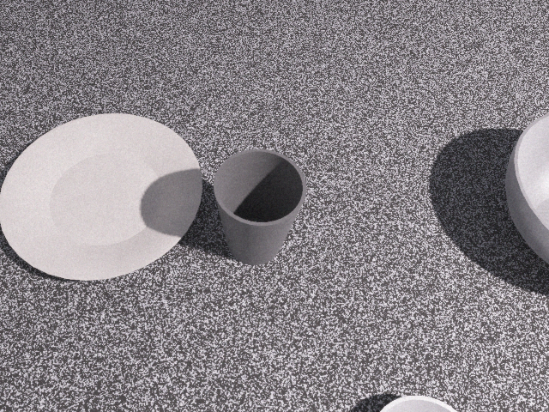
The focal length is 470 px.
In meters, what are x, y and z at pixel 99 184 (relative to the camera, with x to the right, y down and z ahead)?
(-0.181, -0.022, 0.470)

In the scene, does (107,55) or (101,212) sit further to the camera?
(107,55)

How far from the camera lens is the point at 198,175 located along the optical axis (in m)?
0.47

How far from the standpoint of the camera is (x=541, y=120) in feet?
1.54

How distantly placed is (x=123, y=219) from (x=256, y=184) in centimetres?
13.7

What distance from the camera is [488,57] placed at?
0.63m

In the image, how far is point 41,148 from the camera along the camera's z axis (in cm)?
47.1

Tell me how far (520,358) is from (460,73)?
0.35m

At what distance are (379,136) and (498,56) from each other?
22.5 centimetres

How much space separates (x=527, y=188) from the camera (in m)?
0.51

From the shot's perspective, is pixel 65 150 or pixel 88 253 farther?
pixel 65 150

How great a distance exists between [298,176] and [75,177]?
242 millimetres

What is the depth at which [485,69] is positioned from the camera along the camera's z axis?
61.6 cm

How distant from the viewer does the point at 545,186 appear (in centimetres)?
51.3

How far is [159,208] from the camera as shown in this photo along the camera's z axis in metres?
0.46

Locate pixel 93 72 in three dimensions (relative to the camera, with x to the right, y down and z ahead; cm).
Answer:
(-22.1, -16.3, 55.8)

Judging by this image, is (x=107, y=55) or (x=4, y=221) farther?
(x=107, y=55)
